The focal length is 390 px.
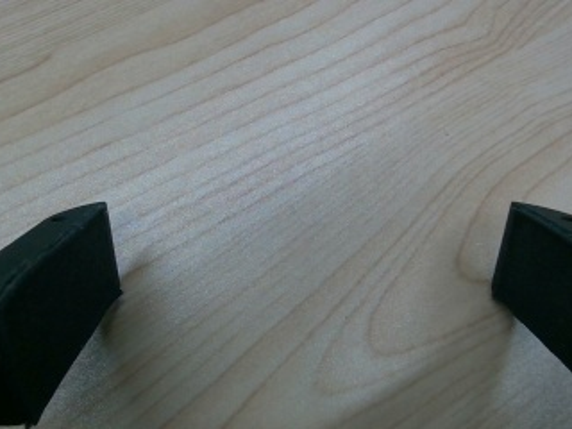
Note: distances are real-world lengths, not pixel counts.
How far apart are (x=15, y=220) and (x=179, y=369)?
60 millimetres

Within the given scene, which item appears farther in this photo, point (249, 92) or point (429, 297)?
point (249, 92)

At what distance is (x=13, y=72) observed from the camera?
0.399 ft

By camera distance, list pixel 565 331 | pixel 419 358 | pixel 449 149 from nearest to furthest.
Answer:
pixel 565 331 → pixel 419 358 → pixel 449 149

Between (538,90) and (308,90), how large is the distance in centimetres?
7.3

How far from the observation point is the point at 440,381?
8.9 cm

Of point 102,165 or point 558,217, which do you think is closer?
point 558,217

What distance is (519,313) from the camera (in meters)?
0.09

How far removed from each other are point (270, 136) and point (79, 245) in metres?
0.06

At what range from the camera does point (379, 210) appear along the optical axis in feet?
0.35

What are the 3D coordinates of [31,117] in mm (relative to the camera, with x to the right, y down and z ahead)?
(-77, -30, 115)

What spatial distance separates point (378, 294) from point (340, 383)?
0.02 metres

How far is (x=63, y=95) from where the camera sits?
11.8 cm

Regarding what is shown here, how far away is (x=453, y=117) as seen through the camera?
119mm

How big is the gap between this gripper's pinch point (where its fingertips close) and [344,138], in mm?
27

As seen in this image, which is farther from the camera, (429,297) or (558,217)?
(429,297)

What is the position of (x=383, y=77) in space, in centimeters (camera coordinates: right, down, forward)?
(3.1, -4.4, 12.5)

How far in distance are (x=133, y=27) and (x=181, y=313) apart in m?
0.10

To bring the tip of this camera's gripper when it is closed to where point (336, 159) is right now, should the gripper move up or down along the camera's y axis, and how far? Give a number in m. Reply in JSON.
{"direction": "up", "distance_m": 0.018}

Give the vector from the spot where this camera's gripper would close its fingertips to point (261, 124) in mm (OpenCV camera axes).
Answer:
(-14, -29, 4)

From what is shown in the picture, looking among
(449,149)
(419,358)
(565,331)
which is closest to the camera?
(565,331)

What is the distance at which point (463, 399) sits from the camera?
3.44 inches

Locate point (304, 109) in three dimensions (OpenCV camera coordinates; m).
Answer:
(0.006, -0.032, 0.119)

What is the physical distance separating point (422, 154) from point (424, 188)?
1.1 centimetres

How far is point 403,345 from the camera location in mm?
92

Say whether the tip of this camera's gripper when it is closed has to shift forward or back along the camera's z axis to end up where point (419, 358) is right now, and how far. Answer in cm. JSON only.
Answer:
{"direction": "back", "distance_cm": 2.1}

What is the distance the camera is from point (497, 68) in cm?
12.8
